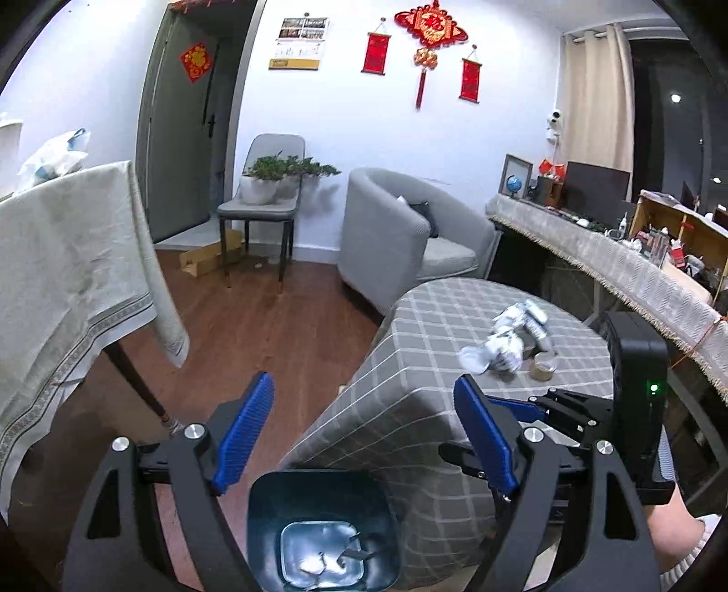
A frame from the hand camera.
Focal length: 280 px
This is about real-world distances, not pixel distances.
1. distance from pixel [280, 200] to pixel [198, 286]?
Approximately 0.66 m
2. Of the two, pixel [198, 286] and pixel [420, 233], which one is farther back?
Pixel [198, 286]
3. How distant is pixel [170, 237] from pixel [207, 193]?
Approximately 0.64 m
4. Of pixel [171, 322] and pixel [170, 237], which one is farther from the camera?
Pixel [170, 237]
